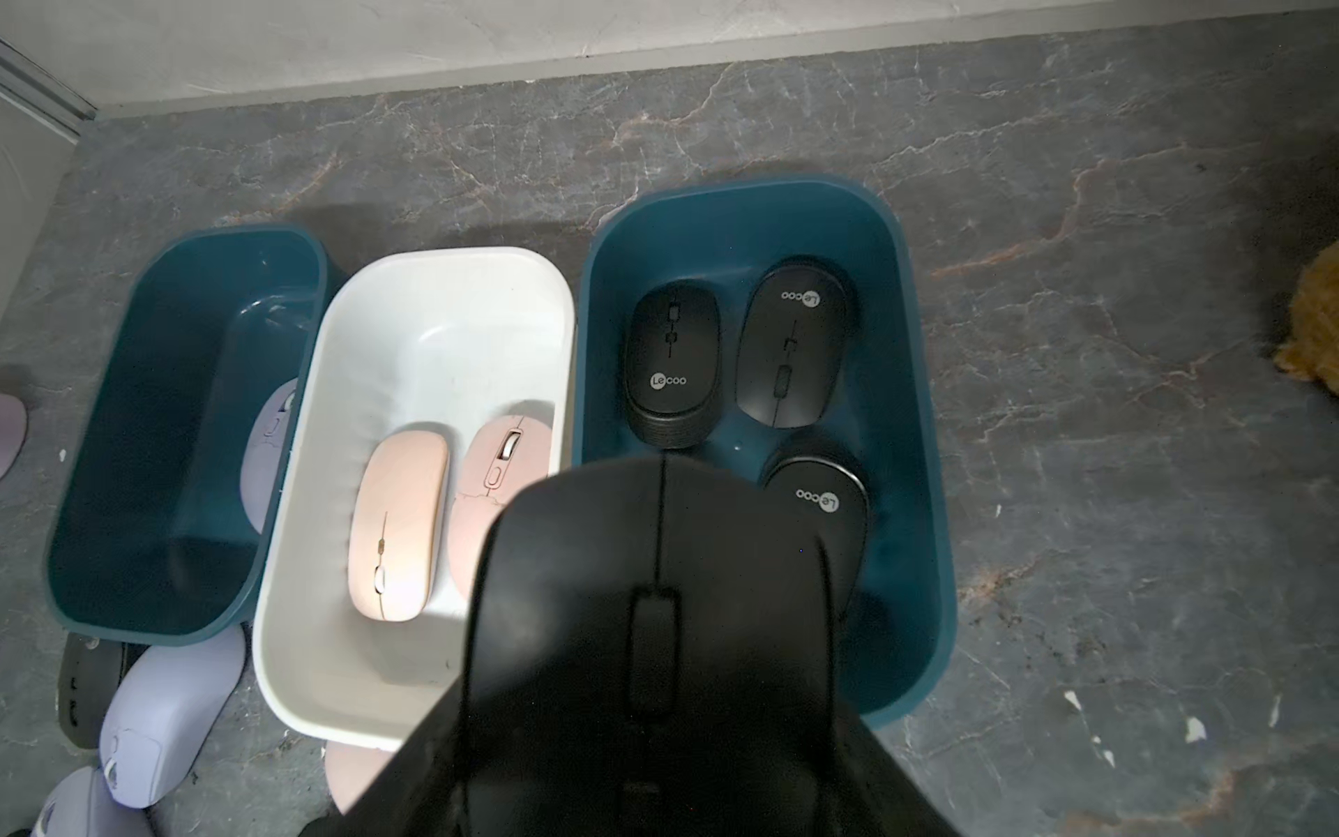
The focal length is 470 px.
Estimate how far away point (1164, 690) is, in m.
0.22
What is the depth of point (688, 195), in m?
0.26
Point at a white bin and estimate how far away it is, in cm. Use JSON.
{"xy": [443, 341], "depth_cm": 32.7}
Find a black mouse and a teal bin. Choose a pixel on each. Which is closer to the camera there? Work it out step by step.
Black mouse: pixel (797, 323), depth ≈ 26.0 cm
Teal bin: pixel (155, 556), depth ≈ 32.8 cm
Comparison: 26.0 < 32.8
Answer: black mouse
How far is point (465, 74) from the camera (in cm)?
39.9
